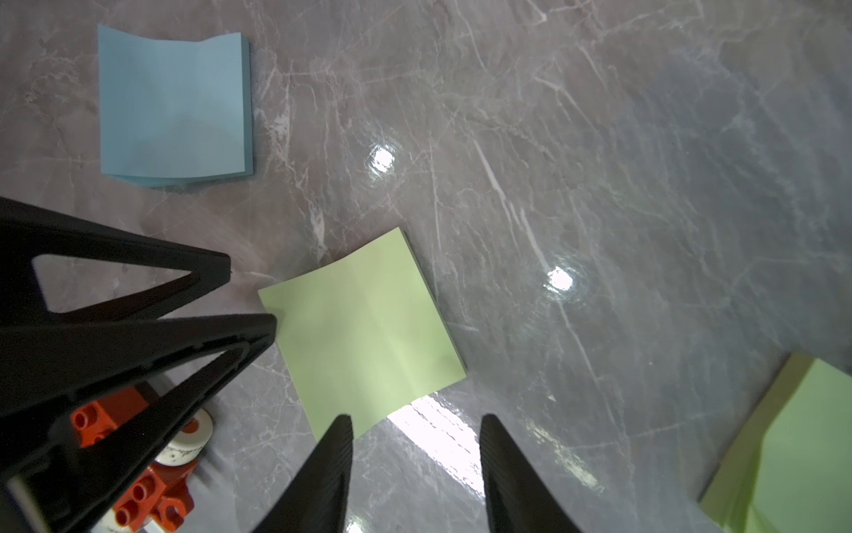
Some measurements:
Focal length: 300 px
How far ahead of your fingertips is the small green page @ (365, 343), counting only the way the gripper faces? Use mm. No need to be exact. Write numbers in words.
fifty-three millimetres
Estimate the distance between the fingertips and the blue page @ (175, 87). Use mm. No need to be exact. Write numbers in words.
two hundred seventeen millimetres
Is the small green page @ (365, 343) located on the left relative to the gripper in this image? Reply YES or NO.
YES
